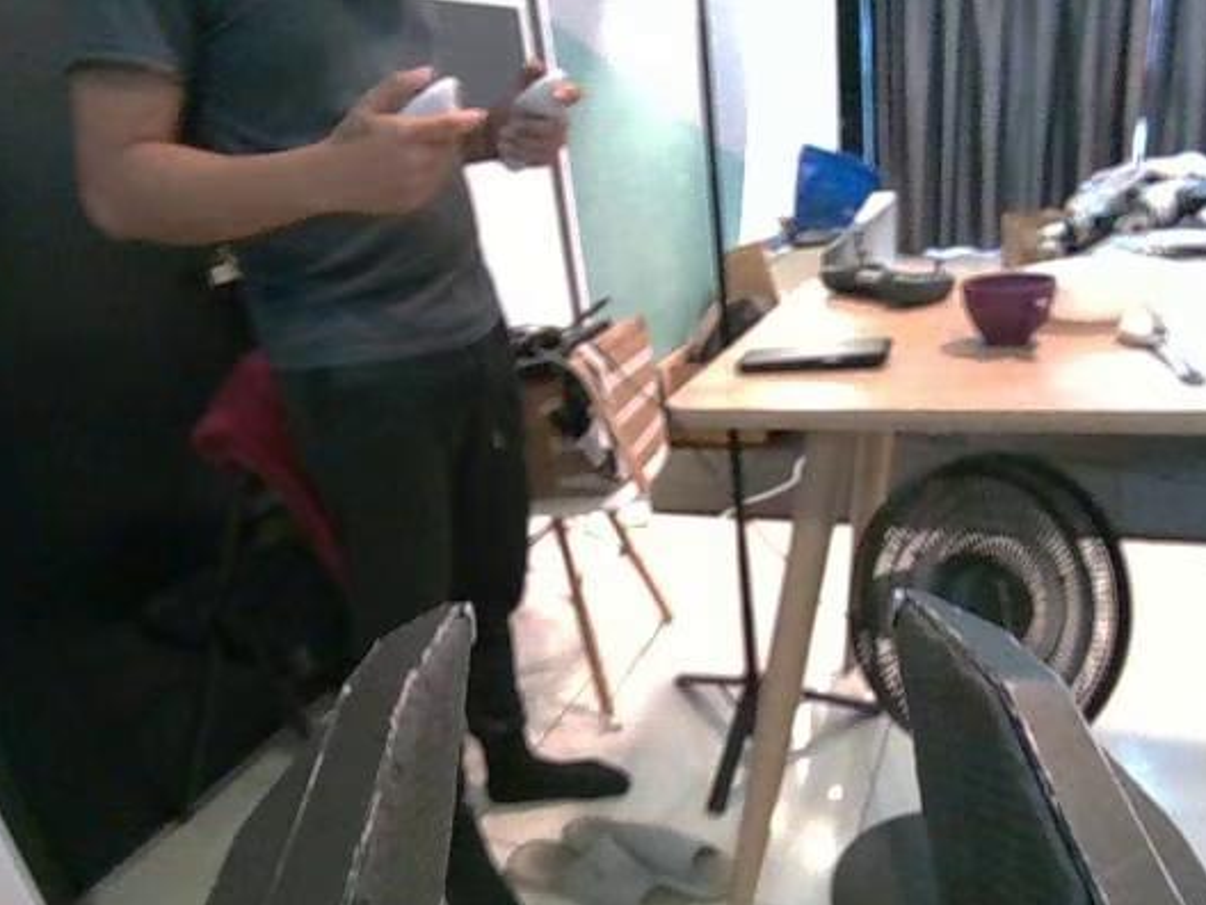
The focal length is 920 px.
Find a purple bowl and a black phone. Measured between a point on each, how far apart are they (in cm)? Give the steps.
Purple bowl: pixel (1006, 305), depth ≈ 90.7 cm
Black phone: pixel (869, 350), depth ≈ 94.1 cm
Offset in the image plane ≈ 13.3 cm
Depth offset = 94.1 − 90.7 = 3.4 cm
Total distance = √(offset in the image plane² + depth offset²) = √(13.3² + 3.4²) = 13.7 cm
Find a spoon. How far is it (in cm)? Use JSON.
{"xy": [1138, 327], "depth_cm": 88.7}
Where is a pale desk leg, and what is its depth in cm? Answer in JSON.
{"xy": [818, 497], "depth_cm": 95.3}
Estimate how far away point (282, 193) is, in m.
0.760
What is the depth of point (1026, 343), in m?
0.926
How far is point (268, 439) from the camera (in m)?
1.033
